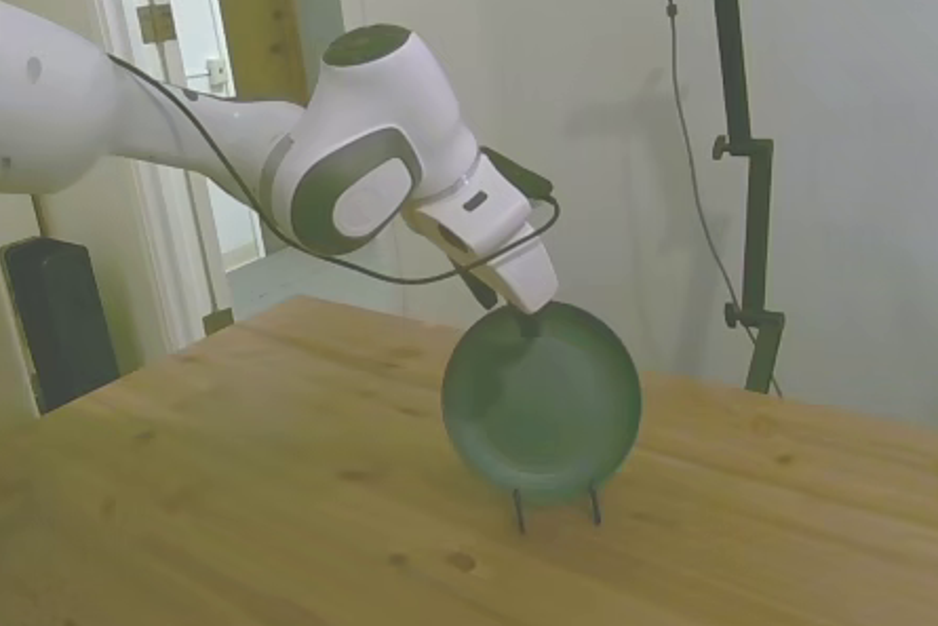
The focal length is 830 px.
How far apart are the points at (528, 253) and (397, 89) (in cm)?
17.3
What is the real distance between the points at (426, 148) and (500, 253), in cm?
10.5
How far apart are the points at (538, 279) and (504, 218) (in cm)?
6.3
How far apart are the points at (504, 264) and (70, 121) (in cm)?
34.2
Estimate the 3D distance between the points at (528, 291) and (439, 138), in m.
0.148
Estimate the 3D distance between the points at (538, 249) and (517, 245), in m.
0.019
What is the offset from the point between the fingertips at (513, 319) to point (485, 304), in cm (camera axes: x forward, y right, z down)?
2.0, -2.6, -1.2
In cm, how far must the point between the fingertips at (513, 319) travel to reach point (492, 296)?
3.5
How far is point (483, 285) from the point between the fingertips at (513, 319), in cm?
4.5
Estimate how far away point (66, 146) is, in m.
0.470
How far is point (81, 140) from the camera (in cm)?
47.7
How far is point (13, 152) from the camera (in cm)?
45.3
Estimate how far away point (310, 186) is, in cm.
58.8
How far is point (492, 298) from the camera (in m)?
0.852
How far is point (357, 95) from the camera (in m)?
0.600
